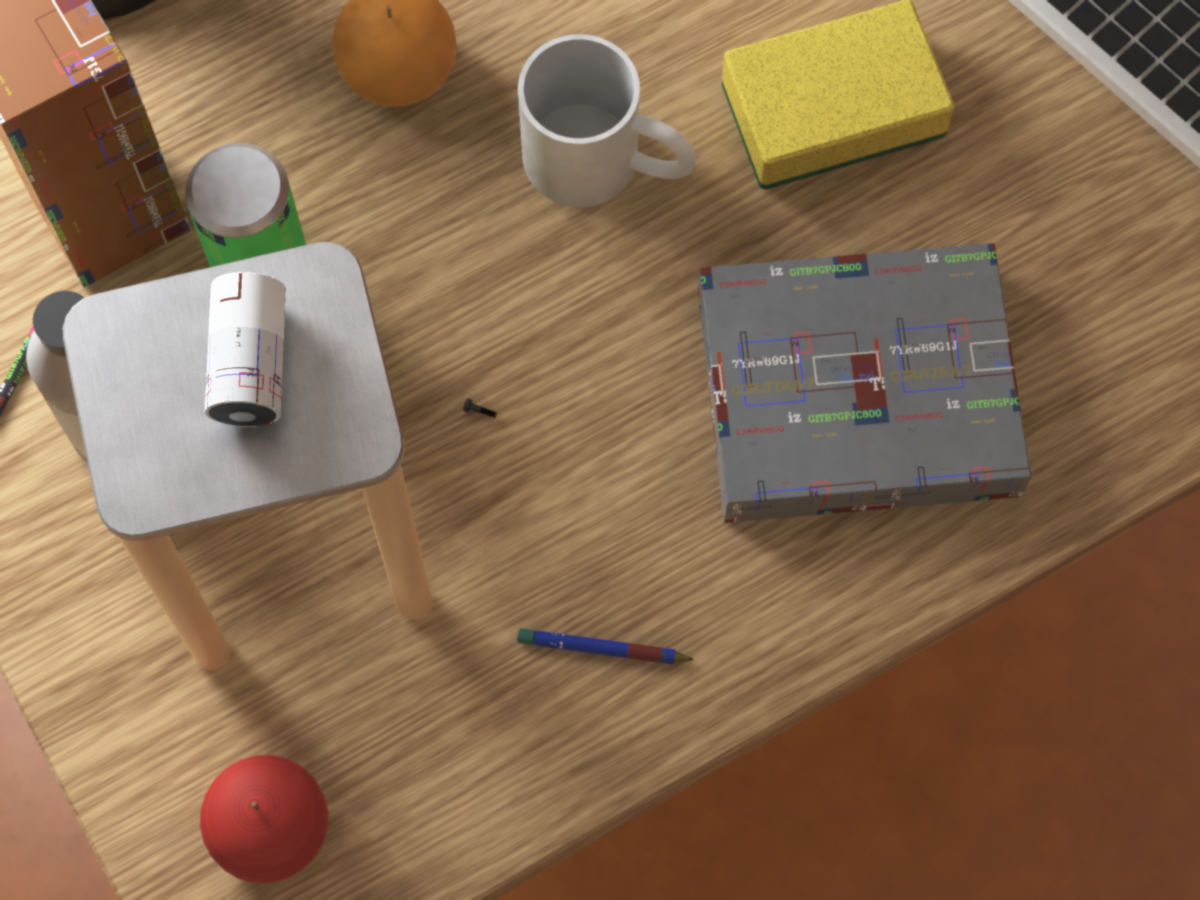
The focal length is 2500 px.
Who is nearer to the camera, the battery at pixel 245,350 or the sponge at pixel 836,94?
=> The battery
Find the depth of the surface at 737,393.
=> About 1.34 m
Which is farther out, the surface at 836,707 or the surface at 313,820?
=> The surface at 836,707
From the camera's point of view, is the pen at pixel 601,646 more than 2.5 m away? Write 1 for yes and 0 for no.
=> 0
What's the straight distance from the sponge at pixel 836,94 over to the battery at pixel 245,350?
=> About 0.45 m
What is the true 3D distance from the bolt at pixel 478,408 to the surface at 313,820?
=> About 0.25 m
